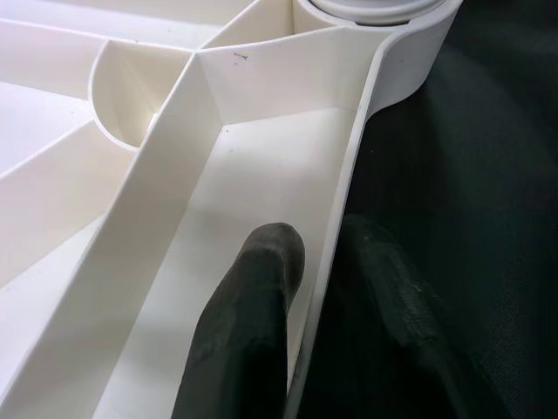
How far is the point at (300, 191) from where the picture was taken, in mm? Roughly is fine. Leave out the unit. 133
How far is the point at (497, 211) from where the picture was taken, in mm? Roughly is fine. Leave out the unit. 118
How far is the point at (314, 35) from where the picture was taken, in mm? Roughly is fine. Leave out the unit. 122
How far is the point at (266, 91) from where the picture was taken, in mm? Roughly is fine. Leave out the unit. 145
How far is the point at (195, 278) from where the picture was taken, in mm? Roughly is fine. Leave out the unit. 124
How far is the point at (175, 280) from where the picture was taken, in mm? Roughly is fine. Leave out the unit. 127
